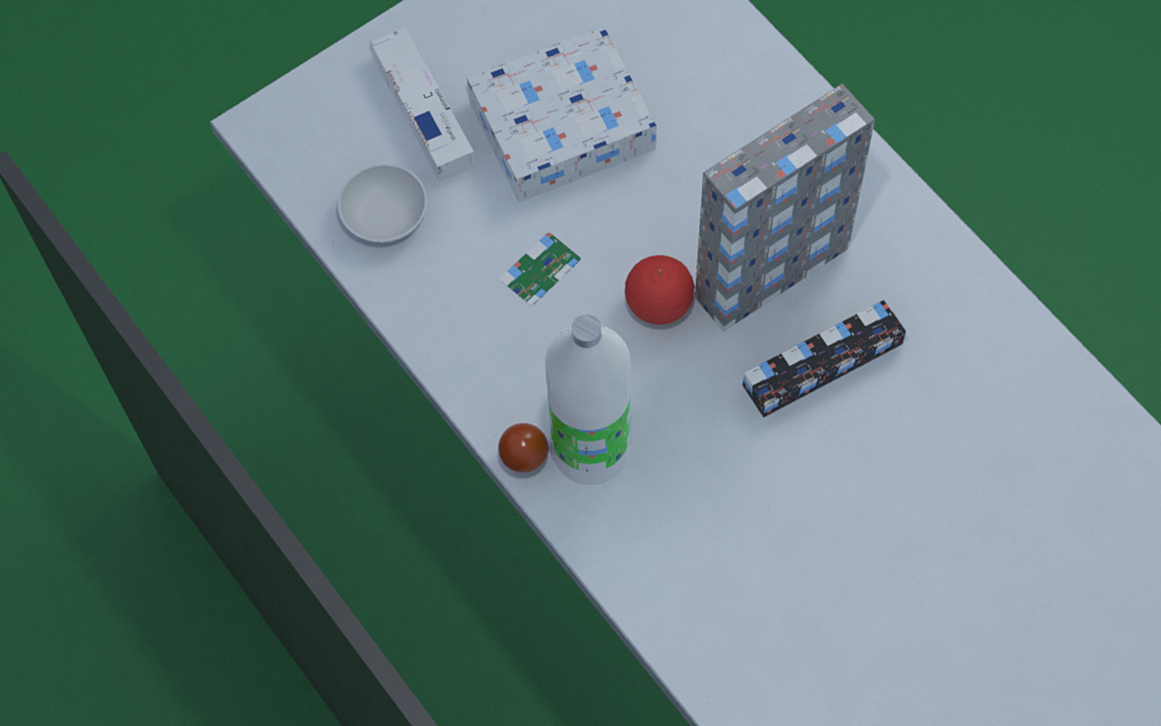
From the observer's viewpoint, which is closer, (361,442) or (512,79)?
(512,79)

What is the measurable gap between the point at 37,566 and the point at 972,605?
152.1 cm

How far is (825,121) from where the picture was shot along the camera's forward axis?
220.1 cm

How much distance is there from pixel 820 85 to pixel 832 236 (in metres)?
0.255

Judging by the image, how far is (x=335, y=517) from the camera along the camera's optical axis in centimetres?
316.8

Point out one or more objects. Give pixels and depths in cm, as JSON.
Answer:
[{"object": "card", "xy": [540, 269], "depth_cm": 245.8}, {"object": "box", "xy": [561, 113], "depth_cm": 248.4}]

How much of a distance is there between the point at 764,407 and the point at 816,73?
469mm

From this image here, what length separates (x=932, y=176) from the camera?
133.97 inches

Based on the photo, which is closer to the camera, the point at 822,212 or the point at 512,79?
the point at 822,212

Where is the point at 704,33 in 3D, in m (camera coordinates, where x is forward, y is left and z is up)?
(2.596, -0.154, 0.411)

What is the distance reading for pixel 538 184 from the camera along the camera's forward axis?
2.479 m

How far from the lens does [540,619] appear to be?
309.4cm

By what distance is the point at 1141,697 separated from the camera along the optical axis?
7.301 feet

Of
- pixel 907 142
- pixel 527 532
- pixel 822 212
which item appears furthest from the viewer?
pixel 907 142

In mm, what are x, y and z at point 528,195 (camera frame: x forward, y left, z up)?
(2492, 62, 200)

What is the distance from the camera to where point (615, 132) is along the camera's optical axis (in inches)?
97.29

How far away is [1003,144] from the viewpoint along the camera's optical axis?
134.88 inches

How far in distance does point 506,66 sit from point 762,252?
0.430 m
